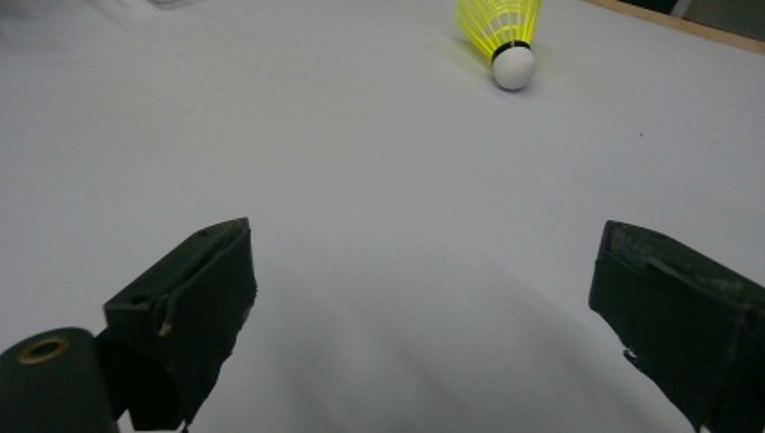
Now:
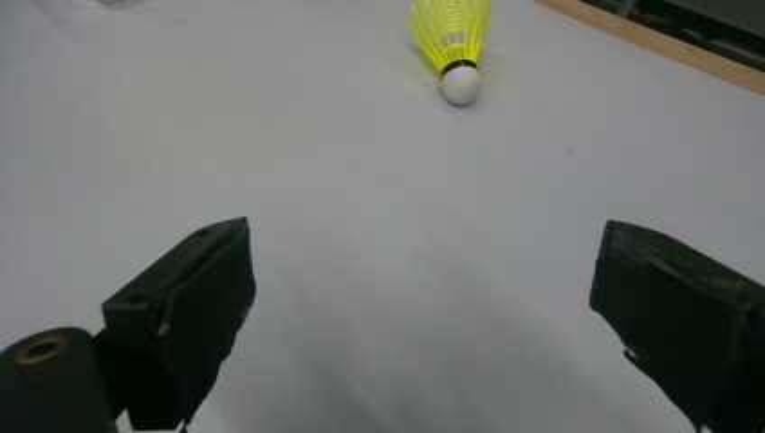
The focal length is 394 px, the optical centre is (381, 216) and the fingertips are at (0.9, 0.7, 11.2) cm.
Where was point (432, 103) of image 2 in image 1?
[480, 89]
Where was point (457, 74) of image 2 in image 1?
[509, 56]
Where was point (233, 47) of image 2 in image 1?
[276, 41]
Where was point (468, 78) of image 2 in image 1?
[521, 60]
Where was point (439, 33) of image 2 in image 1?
[489, 16]
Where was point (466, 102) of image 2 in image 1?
[518, 88]
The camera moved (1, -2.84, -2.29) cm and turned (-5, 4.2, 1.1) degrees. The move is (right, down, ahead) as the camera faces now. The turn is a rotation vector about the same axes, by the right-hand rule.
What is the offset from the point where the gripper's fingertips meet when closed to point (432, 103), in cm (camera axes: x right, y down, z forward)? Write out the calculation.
In image 1: (480, 89)
Lens distortion: small
Without the rotation = (480, 89) rotated by (5, -4.2, -1.1) degrees = (450, 51)
Shift in y = 51 - 103 = -52 px
Pixels from centre = 51 - 216 = -165 px
Depth = (focal length * move down - pixels from centre * move ahead) / shift = (394 * (-2.84) - (-165) * (-2.29)) / (-52) = (-1118.96 - 377.85) / (-52) = -1496.81 / (-52) = 28.8 cm
Right of the camera = (x - centre x) * depth / focal length = (432 - 381) * 28.8 / 394 = 3.7 cm
Down from the camera = (y - centre y) * depth / focal length = (103 - 216) * 28.8 / 394 = -8.3 cm
From the fingertips = (right, down, depth) - fingertips = (3.7, -8.3, 28.8) - (0.9, 0.7, 11.2) = (2.8, -9.0, 17.6) cm
Between the fingers? no
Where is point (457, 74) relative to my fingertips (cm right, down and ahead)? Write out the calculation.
In image 1: (509, 56)
Lens distortion: small
Without the rotation = (509, 56) rotated by (5, -4.2, -1.1) degrees = (479, 16)
Shift in y = 16 - 74 = -58 px
Pixels from centre = 16 - 216 = -200 px
Depth = (focal length * move down - pixels from centre * move ahead) / shift = (394 * (-2.84) - (-200) * (-2.29)) / (-58) = (-1118.96 - 458) / (-58) = -1576.96 / (-58) = 27.2 cm
Right of the camera = (x - centre x) * depth / focal length = (457 - 381) * 27.2 / 394 = 5.2 cm
Down from the camera = (y - centre y) * depth / focal length = (74 - 216) * 27.2 / 394 = -9.8 cm
From the fingertips = (right, down, depth) - fingertips = (5.2, -9.8, 27.2) - (0.9, 0.7, 11.2) = (4.3, -10.5, 16.0) cm
Between the fingers? no
